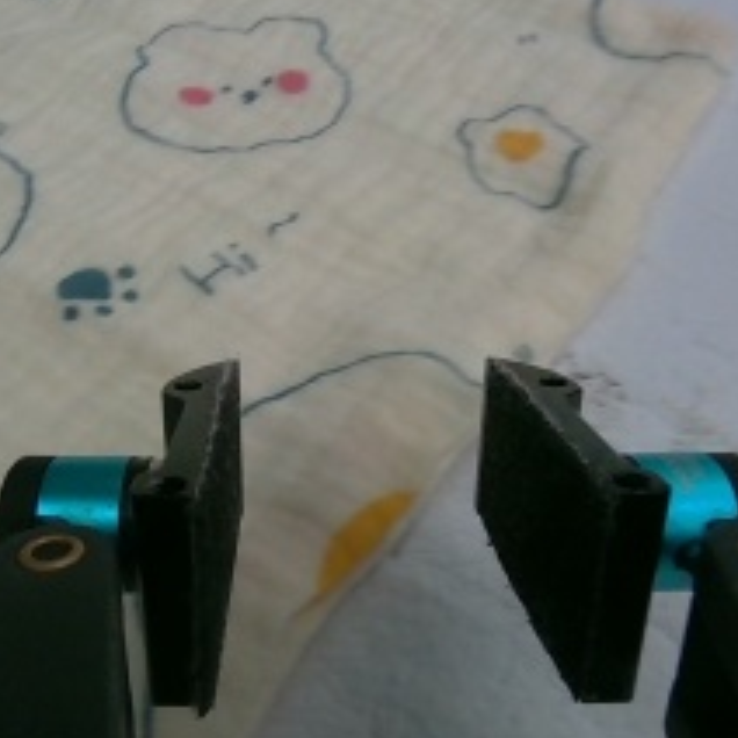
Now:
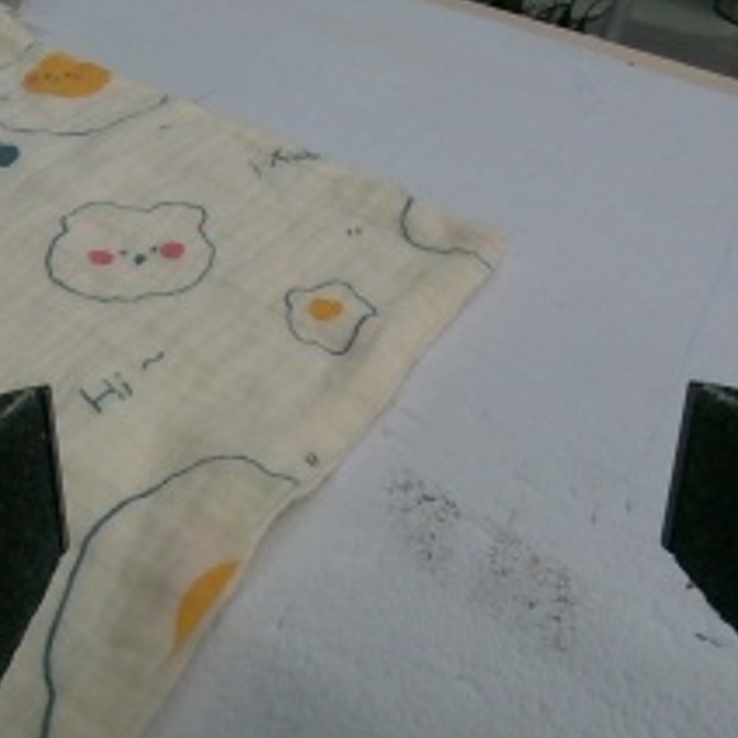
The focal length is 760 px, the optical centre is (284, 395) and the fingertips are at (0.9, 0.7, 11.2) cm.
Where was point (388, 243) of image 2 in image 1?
[577, 51]
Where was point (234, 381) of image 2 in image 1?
[404, 248]
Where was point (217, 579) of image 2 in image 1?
[386, 513]
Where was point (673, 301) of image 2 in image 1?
out of view
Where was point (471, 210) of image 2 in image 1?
out of view
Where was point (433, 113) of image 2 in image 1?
out of view
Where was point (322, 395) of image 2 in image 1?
[532, 262]
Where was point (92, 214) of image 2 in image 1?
[176, 40]
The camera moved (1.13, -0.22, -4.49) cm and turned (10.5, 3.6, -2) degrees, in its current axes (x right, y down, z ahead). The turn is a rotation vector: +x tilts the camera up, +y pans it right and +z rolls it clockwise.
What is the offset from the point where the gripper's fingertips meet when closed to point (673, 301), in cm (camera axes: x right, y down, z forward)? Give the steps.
Same point in image 1: out of view, so can't triangulate
Depth: about 23.8 cm
Right of the camera = (x - centre x) * depth / focal length = (673 - 284) * 23.8 / 760 = 12.2 cm
Down from the camera = (y - centre y) * depth / focal length = (301 - 395) * 23.8 / 760 = -2.9 cm
From the fingertips = (right, down, depth) - fingertips = (12.2, -2.9, 23.8) - (0.9, 0.7, 11.2) = (11.3, -3.6, 12.6) cm
If I closed now, would that point be between the fingertips? no
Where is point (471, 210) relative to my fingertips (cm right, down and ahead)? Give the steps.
Same point in image 1: out of view, so can't triangulate
Depth: about 26.5 cm
Right of the camera = (x - centre x) * depth / focal length = (471 - 284) * 26.5 / 760 = 6.5 cm
Down from the camera = (y - centre y) * depth / focal length = (210 - 395) * 26.5 / 760 = -6.5 cm
From the fingertips = (right, down, depth) - fingertips = (6.5, -6.5, 26.5) - (0.9, 0.7, 11.2) = (5.6, -7.2, 15.3) cm
If I closed now, would that point be between the fingertips? no
